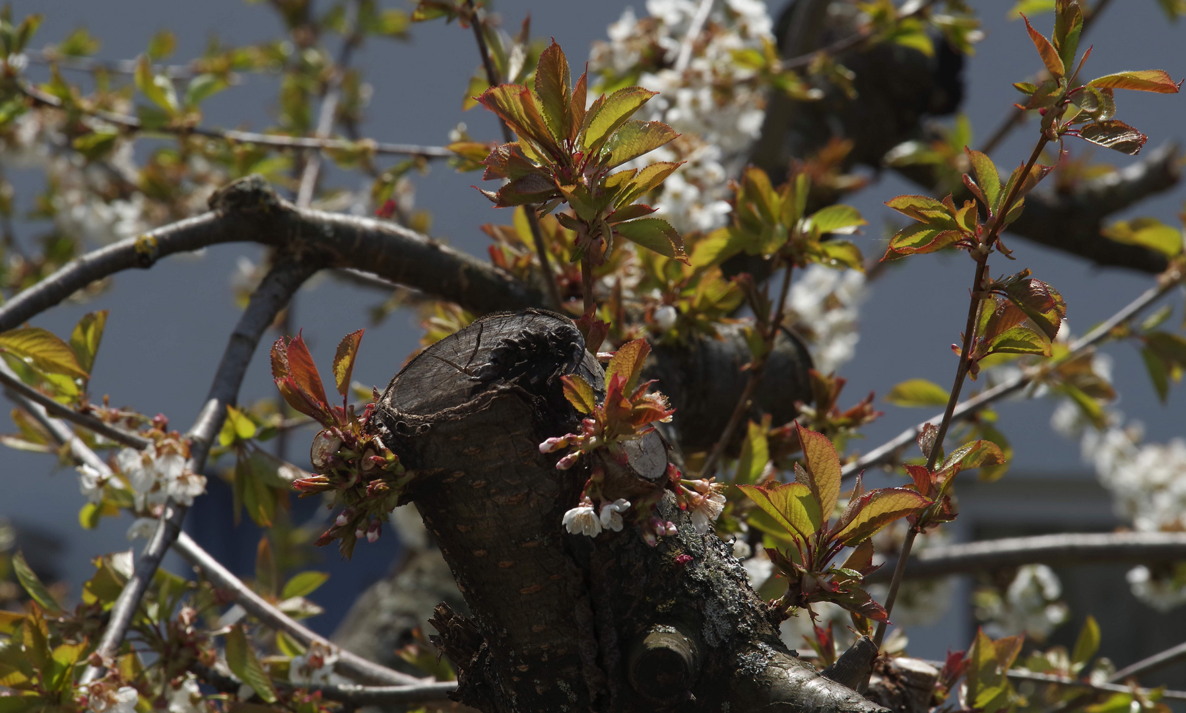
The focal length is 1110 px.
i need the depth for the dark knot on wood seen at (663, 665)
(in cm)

About 57.1 cm from the camera.

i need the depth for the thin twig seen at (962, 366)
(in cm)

About 59.5 cm from the camera.

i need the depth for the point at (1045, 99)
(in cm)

About 55.1 cm from the camera.

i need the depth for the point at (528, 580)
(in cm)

About 58.6 cm from the camera.

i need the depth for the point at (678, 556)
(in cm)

About 60.0 cm from the camera.

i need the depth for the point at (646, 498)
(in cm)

About 58.2 cm from the camera.

